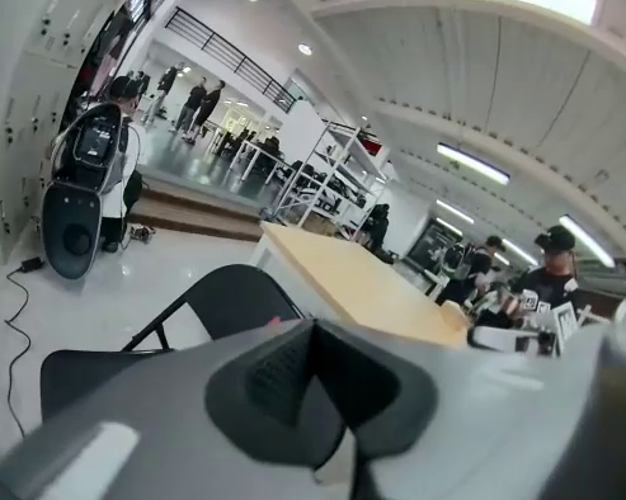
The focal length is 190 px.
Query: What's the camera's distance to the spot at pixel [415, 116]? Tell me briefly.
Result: Depth: 235.9 cm.
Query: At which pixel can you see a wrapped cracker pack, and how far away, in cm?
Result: No wrapped cracker pack in view, so I can't say.
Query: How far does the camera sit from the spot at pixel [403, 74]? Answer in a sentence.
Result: The camera is 173.9 cm from the spot at pixel [403, 74].
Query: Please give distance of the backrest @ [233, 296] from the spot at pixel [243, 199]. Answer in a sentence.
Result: It's about 232.9 cm.
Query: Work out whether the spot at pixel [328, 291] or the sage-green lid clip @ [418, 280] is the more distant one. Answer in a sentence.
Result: I can't spot any sage-green lid clip.
